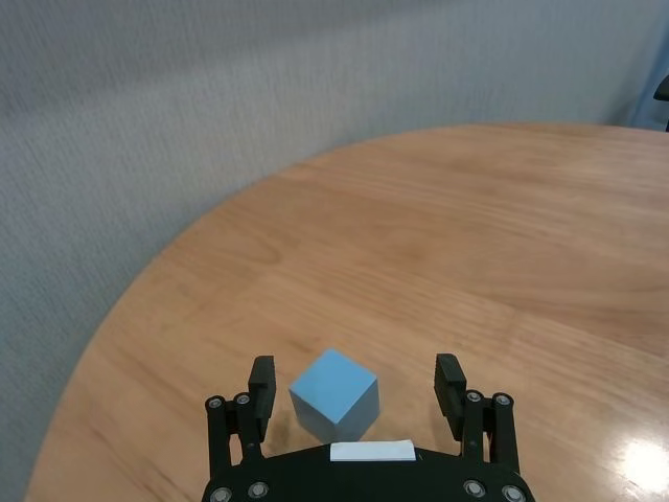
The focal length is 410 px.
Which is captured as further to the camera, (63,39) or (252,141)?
(252,141)

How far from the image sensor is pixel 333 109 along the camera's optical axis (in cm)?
45.7

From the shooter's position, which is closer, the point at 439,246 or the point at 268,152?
the point at 439,246

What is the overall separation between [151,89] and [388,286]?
0.245 m

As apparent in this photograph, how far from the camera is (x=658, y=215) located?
304 millimetres

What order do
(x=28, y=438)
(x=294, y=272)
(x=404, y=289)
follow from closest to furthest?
(x=404, y=289), (x=294, y=272), (x=28, y=438)

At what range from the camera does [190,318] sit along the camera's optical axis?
0.912 feet

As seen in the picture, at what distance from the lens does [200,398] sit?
0.740 feet

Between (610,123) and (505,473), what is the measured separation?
1244mm

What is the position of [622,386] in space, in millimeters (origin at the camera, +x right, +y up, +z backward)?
(146, -65, -202)

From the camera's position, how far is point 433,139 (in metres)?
0.457

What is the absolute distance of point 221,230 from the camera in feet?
1.186

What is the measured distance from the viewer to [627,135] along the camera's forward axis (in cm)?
41.1

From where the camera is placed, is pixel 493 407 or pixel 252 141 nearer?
pixel 493 407

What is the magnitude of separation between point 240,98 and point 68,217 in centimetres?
18.0

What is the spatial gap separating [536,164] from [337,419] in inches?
12.84

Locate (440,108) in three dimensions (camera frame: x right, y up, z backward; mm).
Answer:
(157, 208, -577)

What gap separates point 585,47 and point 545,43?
17.2 centimetres

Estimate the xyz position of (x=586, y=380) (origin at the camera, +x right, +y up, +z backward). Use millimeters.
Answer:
(131, -64, -207)

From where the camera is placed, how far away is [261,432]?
5.52 inches

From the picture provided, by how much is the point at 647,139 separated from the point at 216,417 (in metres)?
0.467

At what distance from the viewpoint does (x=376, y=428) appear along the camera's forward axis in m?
0.200

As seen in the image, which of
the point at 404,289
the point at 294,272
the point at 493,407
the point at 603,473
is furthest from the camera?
the point at 294,272
